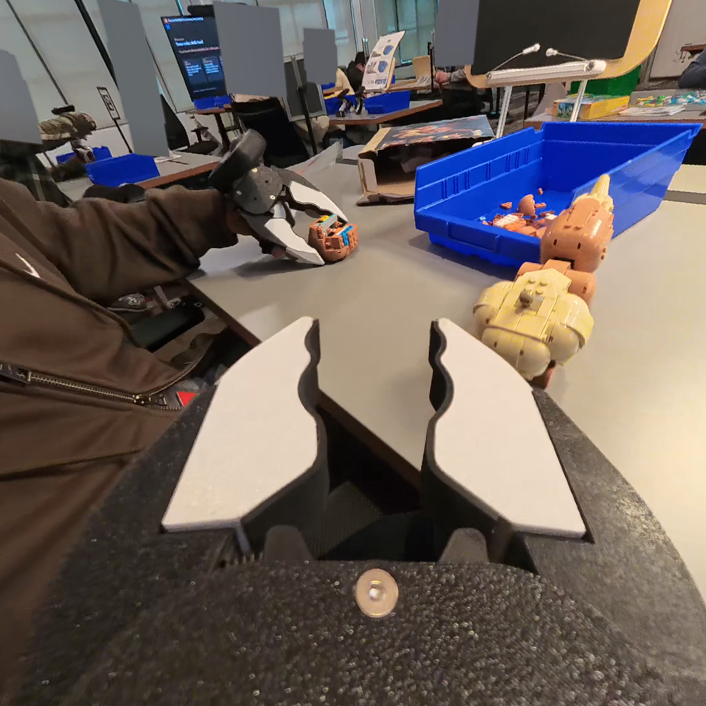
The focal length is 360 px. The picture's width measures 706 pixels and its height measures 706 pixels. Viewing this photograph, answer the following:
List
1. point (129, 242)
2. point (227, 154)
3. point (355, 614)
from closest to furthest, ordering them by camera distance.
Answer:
1. point (355, 614)
2. point (227, 154)
3. point (129, 242)

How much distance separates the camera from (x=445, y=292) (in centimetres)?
40.1

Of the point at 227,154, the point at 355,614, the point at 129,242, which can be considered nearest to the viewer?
the point at 355,614

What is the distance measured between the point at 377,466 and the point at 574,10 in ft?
2.552

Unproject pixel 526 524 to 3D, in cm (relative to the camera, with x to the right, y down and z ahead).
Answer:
(3.1, 3.0, 6.2)

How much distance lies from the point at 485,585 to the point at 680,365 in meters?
0.318

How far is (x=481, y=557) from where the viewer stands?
0.057 metres

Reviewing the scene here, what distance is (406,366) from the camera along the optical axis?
0.319 metres

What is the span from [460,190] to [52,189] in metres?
2.253

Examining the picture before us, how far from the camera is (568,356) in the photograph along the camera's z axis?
0.758 feet

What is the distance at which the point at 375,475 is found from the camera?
1.035 feet

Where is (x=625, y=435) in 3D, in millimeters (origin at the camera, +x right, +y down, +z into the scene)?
(184, 55, 227)

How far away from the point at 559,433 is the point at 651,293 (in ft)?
1.196

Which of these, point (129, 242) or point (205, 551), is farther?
point (129, 242)

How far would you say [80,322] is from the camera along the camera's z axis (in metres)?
0.369

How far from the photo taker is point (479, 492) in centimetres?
6.7

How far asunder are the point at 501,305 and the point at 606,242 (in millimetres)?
117

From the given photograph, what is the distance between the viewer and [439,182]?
472 millimetres

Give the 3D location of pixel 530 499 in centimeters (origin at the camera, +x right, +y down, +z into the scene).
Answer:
(3.4, 2.7, 6.5)

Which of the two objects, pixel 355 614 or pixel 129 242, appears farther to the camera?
pixel 129 242

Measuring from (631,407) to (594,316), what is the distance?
0.114 metres

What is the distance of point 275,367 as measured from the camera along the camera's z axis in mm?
101

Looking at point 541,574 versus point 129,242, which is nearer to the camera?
point 541,574
